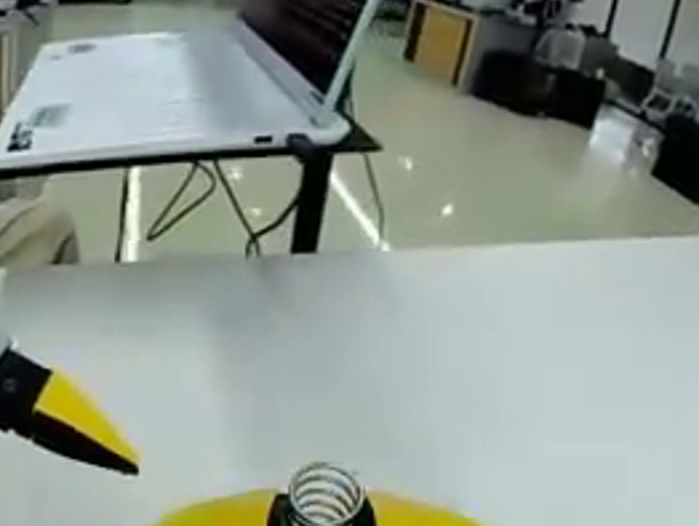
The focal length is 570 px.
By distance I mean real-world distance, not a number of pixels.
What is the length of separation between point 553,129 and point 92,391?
4956 mm

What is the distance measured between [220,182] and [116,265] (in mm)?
2171

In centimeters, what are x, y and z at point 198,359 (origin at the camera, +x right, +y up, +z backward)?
(-10.9, -7.0, -39.6)

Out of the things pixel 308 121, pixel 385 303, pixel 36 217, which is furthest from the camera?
pixel 36 217

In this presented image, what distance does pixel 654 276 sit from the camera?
26.09 inches

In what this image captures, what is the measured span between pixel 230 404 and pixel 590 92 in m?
5.425

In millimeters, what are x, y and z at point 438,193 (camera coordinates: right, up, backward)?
(465, 357, -2892)

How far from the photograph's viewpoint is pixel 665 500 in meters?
0.345

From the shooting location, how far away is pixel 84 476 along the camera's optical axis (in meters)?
0.287

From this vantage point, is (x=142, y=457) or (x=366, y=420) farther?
(x=366, y=420)

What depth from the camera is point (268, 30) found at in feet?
1.719

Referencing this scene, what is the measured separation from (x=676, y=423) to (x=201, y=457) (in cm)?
38.9

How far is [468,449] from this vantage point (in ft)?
1.207

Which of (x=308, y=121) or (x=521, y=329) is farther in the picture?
(x=521, y=329)

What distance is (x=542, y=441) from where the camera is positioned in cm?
38.4

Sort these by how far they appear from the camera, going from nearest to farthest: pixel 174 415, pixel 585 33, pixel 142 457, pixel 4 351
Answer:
pixel 4 351, pixel 142 457, pixel 174 415, pixel 585 33

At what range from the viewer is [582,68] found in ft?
16.568

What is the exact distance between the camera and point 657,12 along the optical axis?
5.081 m

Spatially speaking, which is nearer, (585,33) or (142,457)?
(142,457)

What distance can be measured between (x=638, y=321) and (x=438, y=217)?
2108 mm

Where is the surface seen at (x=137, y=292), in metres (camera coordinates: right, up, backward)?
(-0.176, -0.025, -0.447)

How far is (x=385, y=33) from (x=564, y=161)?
10.142 feet

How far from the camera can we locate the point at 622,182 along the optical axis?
12.463ft
